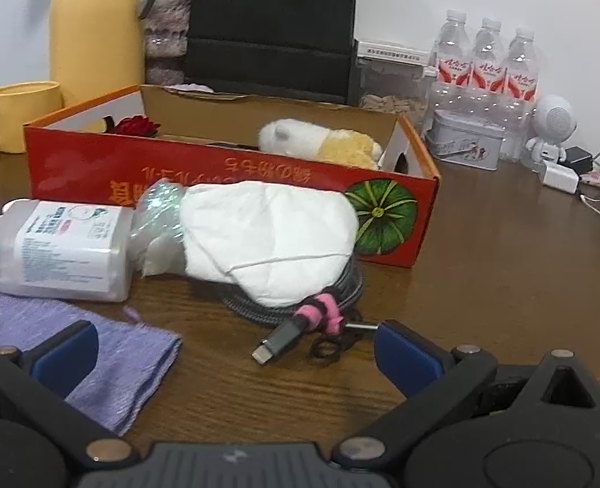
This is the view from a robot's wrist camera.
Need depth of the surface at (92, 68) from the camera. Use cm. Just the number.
47.6
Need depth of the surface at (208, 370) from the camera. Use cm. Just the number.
20.0
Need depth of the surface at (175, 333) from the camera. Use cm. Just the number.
20.4
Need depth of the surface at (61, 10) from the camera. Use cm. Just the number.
43.7
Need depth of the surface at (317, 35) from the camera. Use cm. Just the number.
56.7
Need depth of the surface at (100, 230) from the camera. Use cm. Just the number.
22.3
